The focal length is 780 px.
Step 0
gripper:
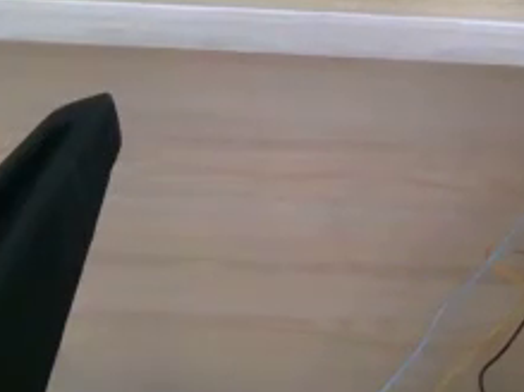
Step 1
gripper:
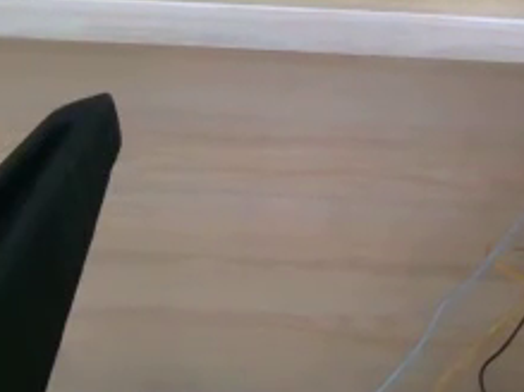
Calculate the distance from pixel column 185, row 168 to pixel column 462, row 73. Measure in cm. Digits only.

34

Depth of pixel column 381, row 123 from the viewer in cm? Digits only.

85

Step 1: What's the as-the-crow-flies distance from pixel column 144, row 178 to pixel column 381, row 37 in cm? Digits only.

66

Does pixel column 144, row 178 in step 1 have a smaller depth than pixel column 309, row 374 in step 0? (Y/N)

Y

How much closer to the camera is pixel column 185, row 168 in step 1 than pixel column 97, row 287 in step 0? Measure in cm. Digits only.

14

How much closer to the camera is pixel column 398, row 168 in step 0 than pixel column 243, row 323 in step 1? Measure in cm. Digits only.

19

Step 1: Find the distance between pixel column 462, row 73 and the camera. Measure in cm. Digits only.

81

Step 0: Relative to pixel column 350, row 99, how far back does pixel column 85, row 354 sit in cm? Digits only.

31

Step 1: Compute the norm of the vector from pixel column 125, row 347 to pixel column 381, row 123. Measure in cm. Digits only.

52

